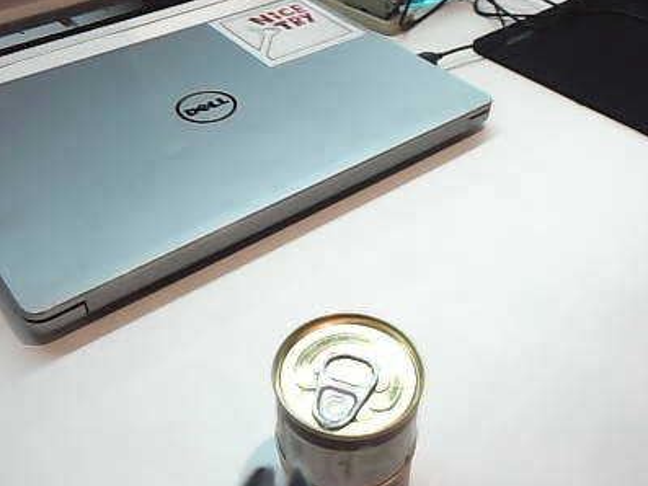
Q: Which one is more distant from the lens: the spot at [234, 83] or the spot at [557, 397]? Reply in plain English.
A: I'd go with the spot at [234, 83].
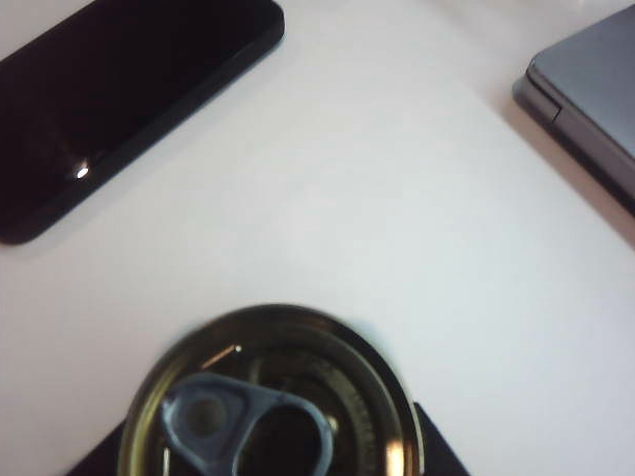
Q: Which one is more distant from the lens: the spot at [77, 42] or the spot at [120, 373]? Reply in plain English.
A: I'd go with the spot at [77, 42].
